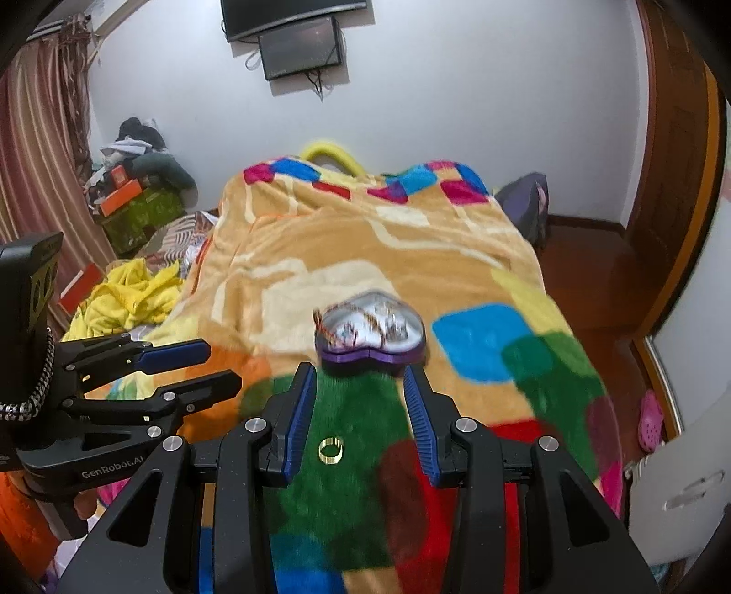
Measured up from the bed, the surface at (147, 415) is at 12 cm.
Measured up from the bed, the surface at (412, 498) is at 0 cm.
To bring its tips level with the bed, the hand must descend 10 cm.
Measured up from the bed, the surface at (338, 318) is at 2 cm.
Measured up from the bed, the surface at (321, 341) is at 3 cm.
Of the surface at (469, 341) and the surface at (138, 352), the surface at (469, 341) is lower.
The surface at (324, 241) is 2 cm above the bed.
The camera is 21 cm above the bed.
